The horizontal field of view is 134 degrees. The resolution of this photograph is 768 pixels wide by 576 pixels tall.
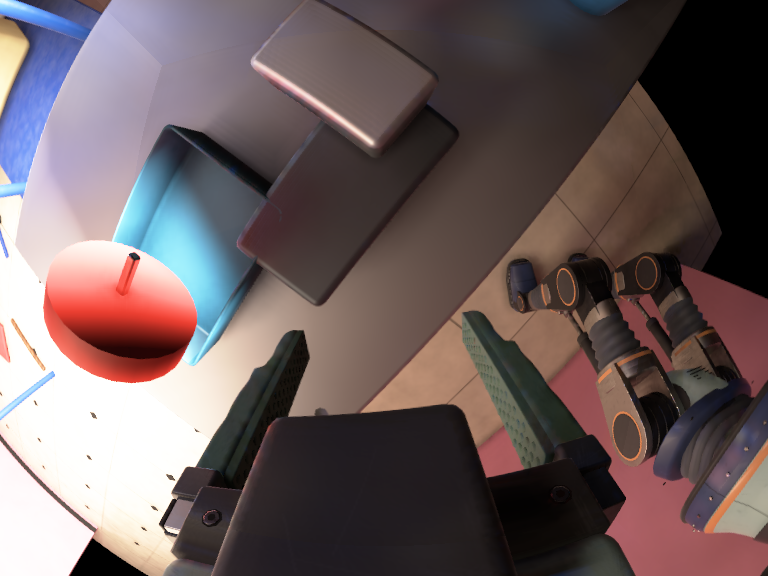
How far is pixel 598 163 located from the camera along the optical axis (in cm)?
99.7

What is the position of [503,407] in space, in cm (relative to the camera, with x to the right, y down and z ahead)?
(4.0, 4.0, 10.1)

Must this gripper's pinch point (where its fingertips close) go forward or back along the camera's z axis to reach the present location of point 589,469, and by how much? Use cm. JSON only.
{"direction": "back", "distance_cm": 10.8}

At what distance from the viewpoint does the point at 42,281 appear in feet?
1.002

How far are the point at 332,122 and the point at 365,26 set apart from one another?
6.2cm

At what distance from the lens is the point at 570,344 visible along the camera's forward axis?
1215 mm

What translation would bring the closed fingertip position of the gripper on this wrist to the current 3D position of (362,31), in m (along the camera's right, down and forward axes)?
(-0.012, -0.168, -0.022)

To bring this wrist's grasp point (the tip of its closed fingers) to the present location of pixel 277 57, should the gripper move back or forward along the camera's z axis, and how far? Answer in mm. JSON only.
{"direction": "back", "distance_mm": 19}

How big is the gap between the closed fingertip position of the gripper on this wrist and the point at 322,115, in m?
0.131

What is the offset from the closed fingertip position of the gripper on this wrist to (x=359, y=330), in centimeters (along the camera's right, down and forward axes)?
(-2.5, 1.8, 16.1)

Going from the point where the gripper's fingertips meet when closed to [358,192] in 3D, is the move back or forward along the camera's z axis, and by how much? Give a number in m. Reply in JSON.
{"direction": "forward", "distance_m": 0.064}

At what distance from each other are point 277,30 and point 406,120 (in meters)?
0.096

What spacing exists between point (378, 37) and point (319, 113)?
57 mm

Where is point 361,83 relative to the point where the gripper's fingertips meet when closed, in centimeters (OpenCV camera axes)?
(-1.2, -13.6, -1.2)

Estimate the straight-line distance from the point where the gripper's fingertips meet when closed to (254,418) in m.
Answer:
0.084

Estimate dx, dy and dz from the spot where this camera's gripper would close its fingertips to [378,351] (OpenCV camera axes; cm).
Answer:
(-0.6, 4.1, 16.9)

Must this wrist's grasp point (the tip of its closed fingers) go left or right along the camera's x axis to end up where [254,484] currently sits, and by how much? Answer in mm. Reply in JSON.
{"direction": "left", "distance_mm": 16}

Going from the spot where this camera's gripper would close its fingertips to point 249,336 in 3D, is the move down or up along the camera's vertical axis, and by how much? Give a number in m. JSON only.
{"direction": "down", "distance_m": 0.027}

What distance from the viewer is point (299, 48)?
0.147m

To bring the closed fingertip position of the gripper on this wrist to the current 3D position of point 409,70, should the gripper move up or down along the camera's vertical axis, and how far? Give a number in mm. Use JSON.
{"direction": "up", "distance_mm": 144}
